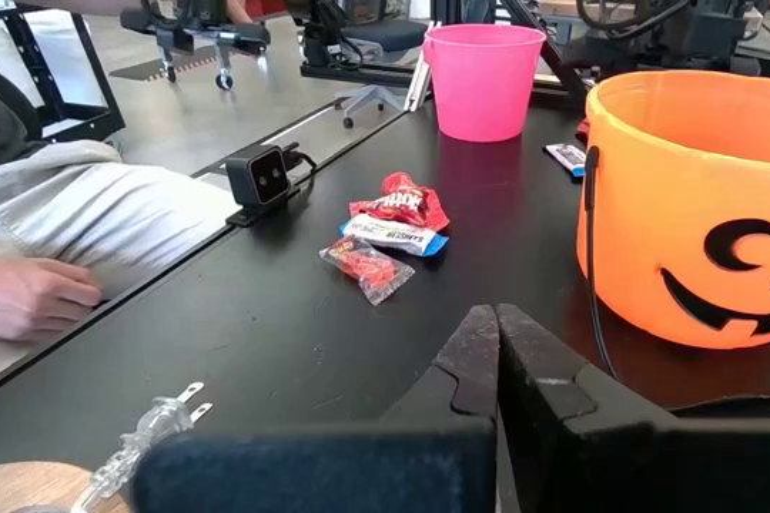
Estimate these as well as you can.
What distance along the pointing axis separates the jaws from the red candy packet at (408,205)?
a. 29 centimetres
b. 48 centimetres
a
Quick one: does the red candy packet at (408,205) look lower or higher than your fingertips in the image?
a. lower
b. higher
b
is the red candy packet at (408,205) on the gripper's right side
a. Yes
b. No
b
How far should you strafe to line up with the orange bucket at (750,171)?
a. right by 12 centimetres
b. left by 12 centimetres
a
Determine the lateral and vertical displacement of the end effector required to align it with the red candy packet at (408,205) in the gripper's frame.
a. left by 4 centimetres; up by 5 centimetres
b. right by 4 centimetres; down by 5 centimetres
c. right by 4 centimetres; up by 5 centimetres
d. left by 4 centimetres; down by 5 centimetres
d
